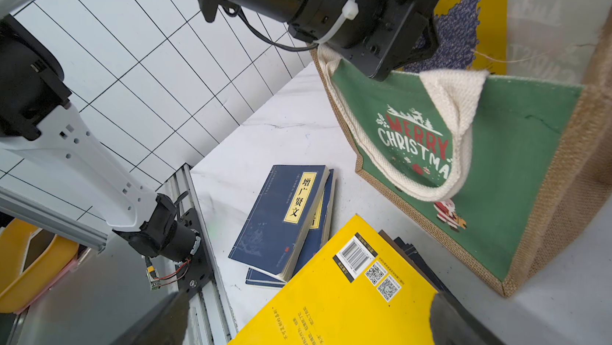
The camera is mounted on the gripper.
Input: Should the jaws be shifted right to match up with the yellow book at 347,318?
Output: yes
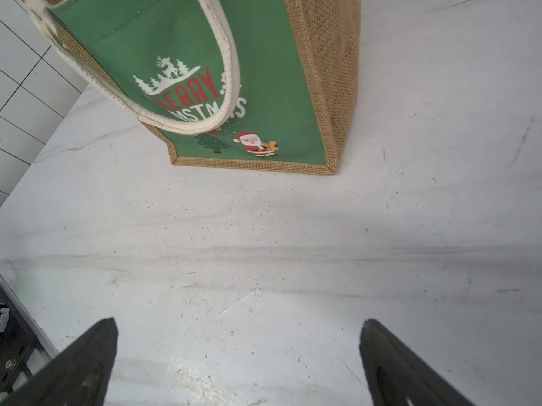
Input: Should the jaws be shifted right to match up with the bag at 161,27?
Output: no
